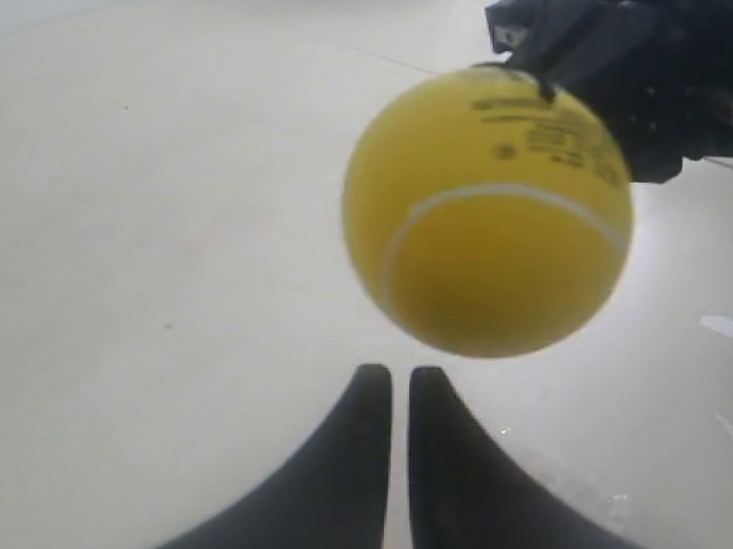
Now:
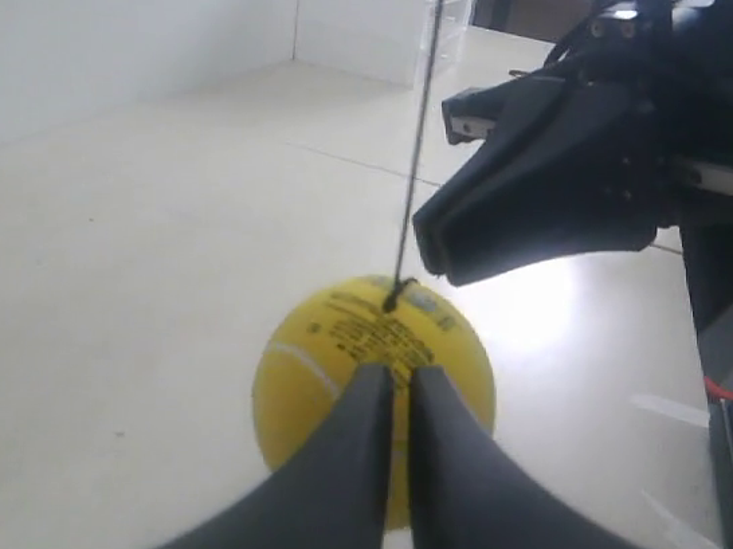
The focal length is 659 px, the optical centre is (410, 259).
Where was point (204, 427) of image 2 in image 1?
[254, 328]
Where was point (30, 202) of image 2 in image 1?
[59, 88]
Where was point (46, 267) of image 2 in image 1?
[80, 157]
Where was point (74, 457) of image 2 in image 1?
[120, 351]
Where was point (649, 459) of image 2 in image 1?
[721, 383]
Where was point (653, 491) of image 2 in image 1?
[727, 416]
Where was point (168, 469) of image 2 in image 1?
[219, 368]
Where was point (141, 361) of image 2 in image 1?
[185, 258]
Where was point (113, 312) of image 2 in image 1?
[153, 205]
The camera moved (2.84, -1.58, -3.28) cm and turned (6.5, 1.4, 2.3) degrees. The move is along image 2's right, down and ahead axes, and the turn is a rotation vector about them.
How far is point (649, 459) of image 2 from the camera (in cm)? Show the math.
Match in image 1: (721, 383)
Lens distortion: small
Corrected for the turn = (721, 383) rotated by (-6.5, -1.4, -2.3) degrees = (716, 448)
Shift in x = 716 - 649 = 67 px
Pixels from centre = 716 - 410 = 306 px
Depth = (focal length × move right - pixels from centre × move ahead) / shift = (659 × 2.84 - 306 × (-3.28)) / 67 = (1871.56 - (-1003.68)) / 67 = 2875.24 / 67 = 42.9 cm
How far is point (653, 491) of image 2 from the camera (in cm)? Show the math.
Match in image 1: (727, 416)
Lens distortion: small
Corrected for the turn = (727, 416) rotated by (-6.5, -1.4, -2.3) degrees = (725, 482)
Shift in x = 725 - 653 = 72 px
Pixels from centre = 725 - 410 = 315 px
Depth = (focal length × move right - pixels from centre × move ahead) / shift = (659 × 2.84 - 315 × (-3.28)) / 72 = (1871.56 - (-1033.2)) / 72 = 2904.76 / 72 = 40.3 cm
